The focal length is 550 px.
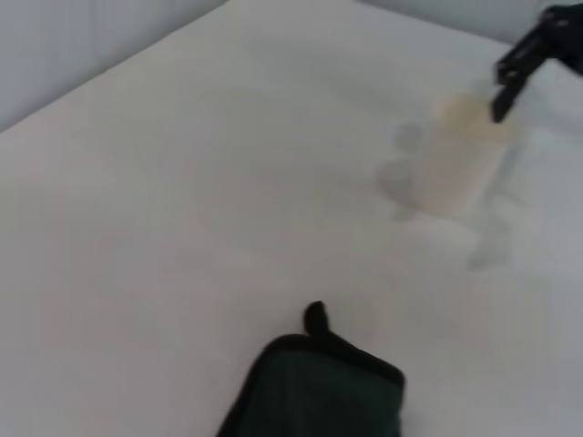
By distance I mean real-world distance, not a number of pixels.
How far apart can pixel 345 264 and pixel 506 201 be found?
174mm

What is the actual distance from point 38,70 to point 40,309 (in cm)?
24.1

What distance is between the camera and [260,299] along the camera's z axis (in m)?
0.365

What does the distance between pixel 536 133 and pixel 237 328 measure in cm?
39.8

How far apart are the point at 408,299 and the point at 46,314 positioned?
0.232 metres

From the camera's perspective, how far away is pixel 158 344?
33.0cm

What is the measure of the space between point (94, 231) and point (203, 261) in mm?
80

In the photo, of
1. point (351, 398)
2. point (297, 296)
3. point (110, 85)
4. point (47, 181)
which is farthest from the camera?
point (110, 85)

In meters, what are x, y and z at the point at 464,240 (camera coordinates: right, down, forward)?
(0.139, 0.016, 0.435)

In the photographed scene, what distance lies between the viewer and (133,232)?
395mm

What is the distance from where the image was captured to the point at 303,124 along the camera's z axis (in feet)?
1.738

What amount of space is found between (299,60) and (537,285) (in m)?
0.356

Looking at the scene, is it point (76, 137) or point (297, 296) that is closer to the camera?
point (297, 296)

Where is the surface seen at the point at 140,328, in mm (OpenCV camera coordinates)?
(-87, 65, 337)

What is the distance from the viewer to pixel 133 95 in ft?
1.730

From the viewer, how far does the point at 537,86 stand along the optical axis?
2.147ft

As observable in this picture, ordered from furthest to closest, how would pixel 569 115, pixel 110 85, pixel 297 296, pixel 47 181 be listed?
pixel 569 115 → pixel 110 85 → pixel 47 181 → pixel 297 296

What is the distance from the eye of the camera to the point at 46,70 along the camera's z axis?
48.9cm

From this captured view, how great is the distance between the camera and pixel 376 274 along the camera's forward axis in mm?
395

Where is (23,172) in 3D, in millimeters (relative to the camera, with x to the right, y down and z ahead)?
(-200, -37, 427)

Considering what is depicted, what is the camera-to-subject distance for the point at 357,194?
461 mm

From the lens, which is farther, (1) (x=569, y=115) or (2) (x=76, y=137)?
(1) (x=569, y=115)

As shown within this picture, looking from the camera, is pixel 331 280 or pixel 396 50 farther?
pixel 396 50
